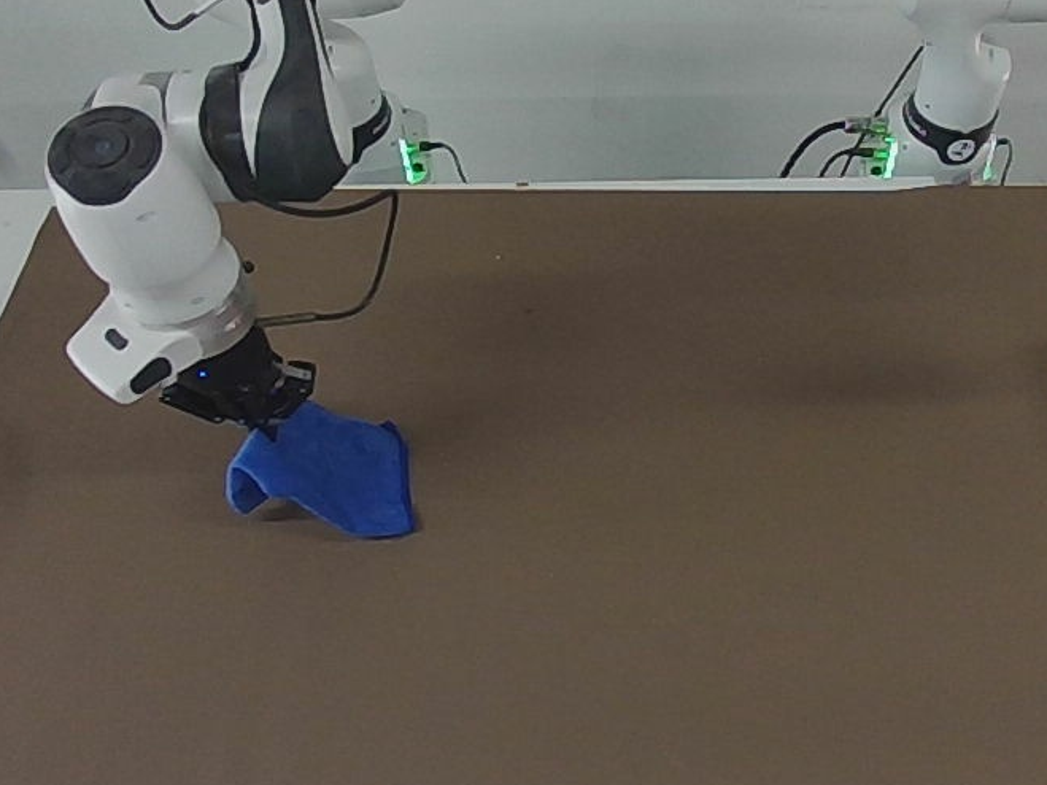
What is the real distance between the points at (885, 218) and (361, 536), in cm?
73.0
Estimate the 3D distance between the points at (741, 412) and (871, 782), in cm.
38.8
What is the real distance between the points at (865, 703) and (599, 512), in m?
0.307
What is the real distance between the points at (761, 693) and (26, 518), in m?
0.731
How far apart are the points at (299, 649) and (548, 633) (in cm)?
22.6
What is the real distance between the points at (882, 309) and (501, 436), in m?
0.465
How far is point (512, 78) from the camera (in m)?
1.852
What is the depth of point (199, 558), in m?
0.939
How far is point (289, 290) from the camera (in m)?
1.140
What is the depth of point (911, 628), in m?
0.911
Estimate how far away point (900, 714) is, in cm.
86.4
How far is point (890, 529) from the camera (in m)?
0.971
